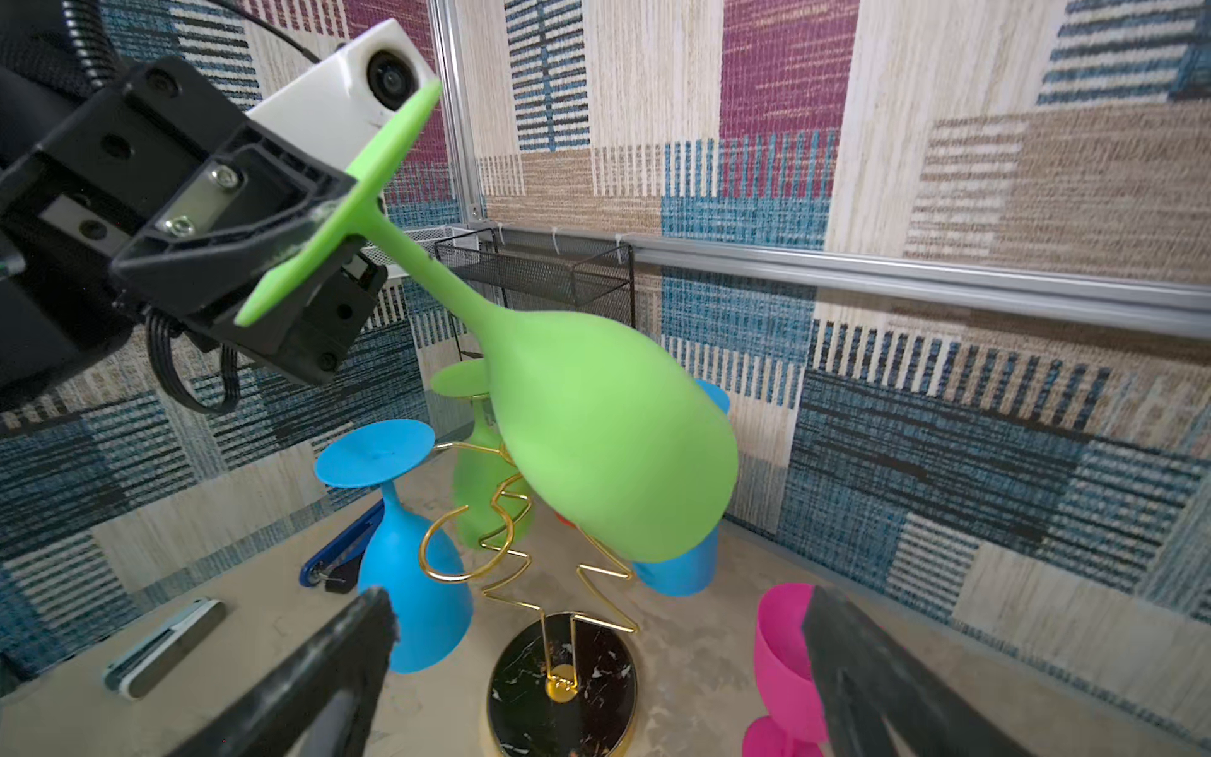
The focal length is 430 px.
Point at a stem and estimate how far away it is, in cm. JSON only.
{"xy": [435, 277], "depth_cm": 13.8}
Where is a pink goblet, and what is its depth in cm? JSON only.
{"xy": [796, 718], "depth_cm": 31.2}
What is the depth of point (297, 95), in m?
0.176
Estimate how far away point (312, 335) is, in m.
0.176
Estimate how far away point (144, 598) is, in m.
0.601
